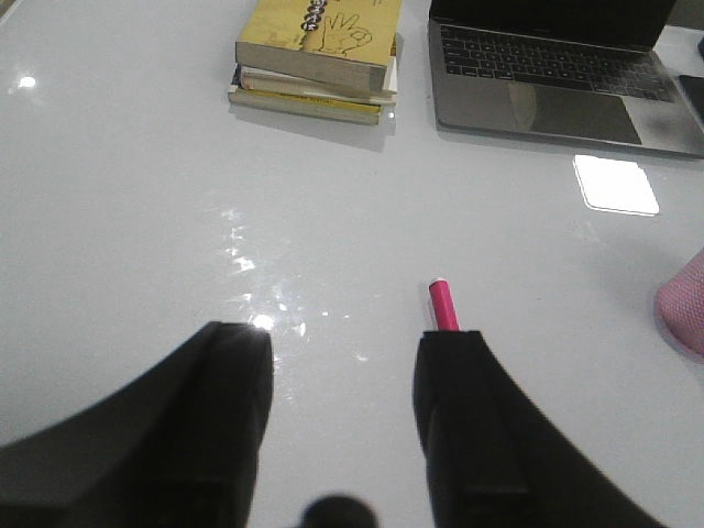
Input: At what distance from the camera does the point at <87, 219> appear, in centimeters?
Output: 43 cm.
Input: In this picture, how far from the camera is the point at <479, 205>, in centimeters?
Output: 50 cm.
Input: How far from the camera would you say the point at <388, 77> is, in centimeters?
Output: 54 cm.
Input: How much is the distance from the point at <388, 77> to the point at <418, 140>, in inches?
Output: 3 in.
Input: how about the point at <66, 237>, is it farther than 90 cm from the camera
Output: Nope.
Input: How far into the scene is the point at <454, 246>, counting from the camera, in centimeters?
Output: 47 cm.
